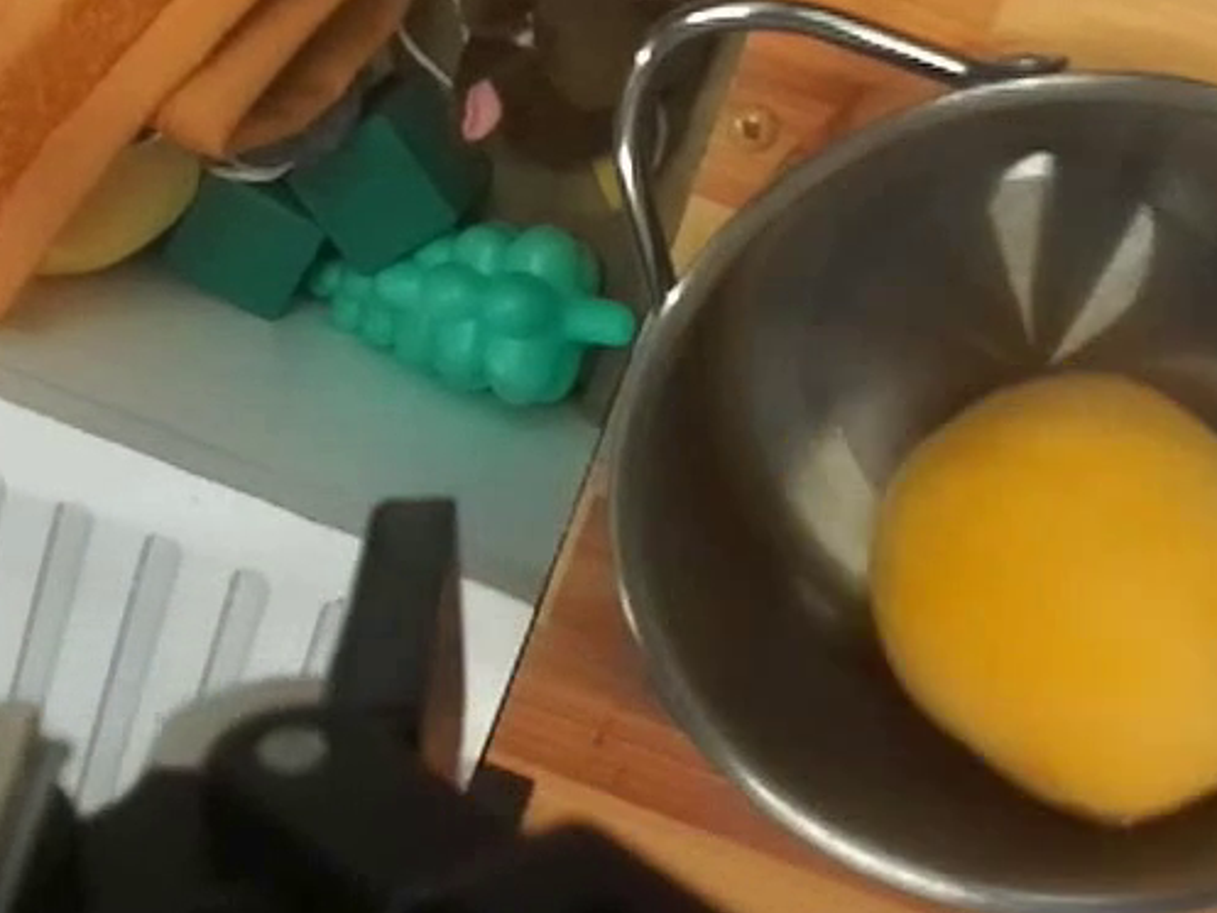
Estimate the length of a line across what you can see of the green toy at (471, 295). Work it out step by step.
Actual size: about 4.1 cm
Endpoints: (457, 232), (495, 394)
Size in pixels = sqrt((495 - 457)^2 + (394 - 232)^2) = 166 px
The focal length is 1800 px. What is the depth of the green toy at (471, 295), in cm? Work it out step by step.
Distance = focal length * actual size / size in pixels = 1800 * 4.1 / 166 = 44.5 cm
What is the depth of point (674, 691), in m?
0.291
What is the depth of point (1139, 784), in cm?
27.8
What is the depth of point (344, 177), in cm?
42.4
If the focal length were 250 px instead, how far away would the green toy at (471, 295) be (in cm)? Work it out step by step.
Distance = focal length * actual size / size in pixels = 250 * 4.1 / 166 = 6.2 cm
